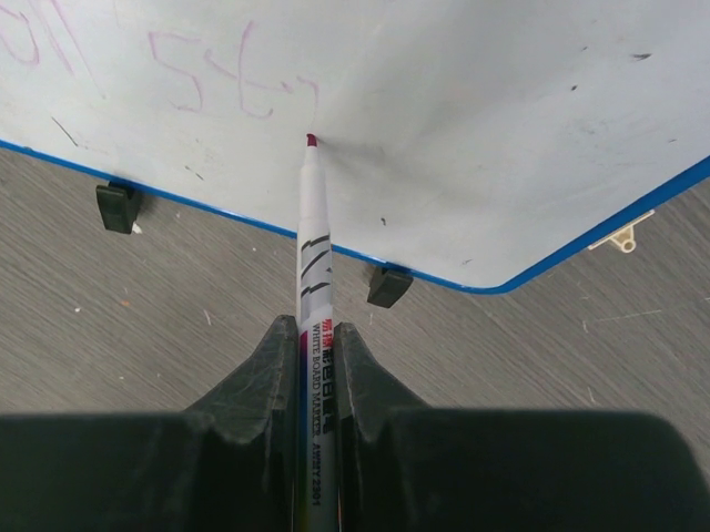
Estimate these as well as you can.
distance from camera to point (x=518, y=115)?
132 mm

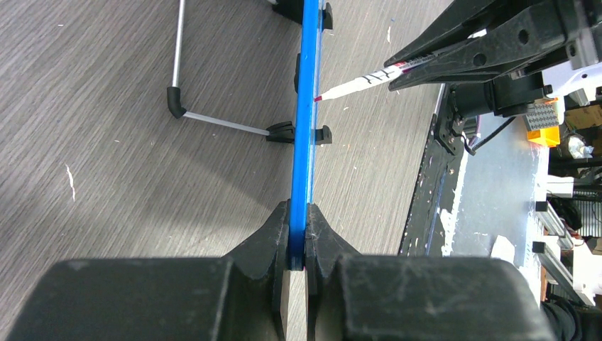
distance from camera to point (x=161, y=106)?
256 mm

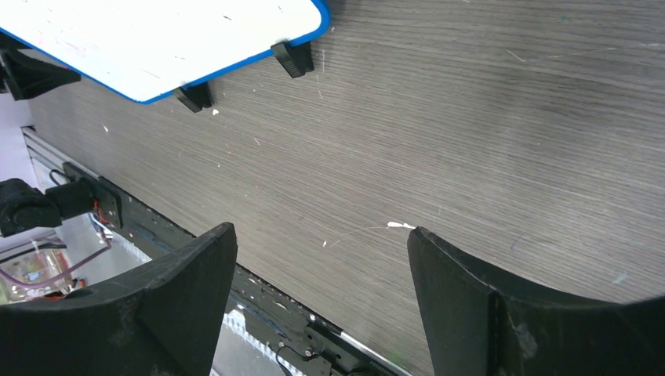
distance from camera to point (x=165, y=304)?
86 mm

